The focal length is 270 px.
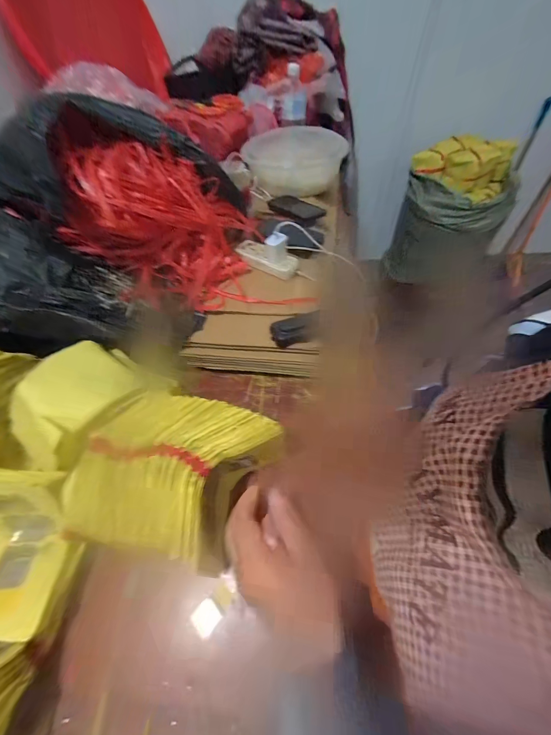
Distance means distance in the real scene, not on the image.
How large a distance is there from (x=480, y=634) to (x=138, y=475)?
1.012 ft

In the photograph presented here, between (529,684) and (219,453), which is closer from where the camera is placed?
(529,684)

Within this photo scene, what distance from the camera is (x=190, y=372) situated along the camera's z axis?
1.690 feet

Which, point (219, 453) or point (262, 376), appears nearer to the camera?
point (219, 453)

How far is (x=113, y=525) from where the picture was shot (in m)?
0.271

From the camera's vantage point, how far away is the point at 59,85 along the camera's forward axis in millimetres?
787

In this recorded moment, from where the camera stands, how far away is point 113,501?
287 millimetres

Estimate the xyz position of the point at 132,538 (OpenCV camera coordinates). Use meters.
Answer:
(-0.138, 0.165, 0.262)

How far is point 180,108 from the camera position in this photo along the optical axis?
79.0cm

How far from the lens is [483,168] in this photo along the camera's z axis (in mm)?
1232

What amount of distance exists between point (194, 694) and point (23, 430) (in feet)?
1.311

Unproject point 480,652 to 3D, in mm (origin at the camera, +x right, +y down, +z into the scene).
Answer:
(108, 151, 144)

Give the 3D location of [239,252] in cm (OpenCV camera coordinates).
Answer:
(-7.9, -25.3, 59.6)

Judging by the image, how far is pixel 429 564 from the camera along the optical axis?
0.187 m

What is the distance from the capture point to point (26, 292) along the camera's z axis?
0.430 meters

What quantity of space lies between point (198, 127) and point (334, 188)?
447mm

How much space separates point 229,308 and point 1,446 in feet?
1.323

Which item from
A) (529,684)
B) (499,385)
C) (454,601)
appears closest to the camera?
(529,684)

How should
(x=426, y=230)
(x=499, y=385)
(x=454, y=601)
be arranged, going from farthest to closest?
(x=426, y=230), (x=499, y=385), (x=454, y=601)

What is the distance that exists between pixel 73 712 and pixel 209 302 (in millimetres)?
552

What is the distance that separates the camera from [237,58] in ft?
2.938

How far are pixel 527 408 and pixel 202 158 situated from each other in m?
0.610
